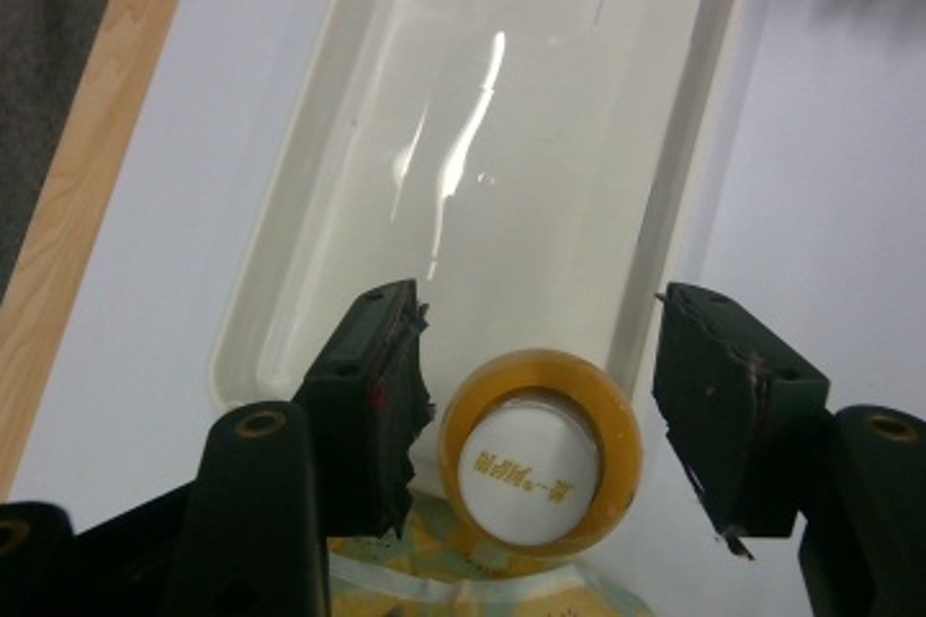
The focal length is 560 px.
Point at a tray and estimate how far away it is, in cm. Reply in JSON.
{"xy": [327, 219], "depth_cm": 31.4}
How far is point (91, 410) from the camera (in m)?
0.325
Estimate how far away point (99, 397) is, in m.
0.325
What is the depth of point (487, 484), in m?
0.127
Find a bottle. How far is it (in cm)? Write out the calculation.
Location: (541, 453)
Opposite edges: (540, 350), (540, 556)
Size in the image = 556 − 350 = 206 px
True size ≈ 4.9 cm
Depth = focal length × true size / size in the image = 560 × 4.9 / 206 = 13.3 cm
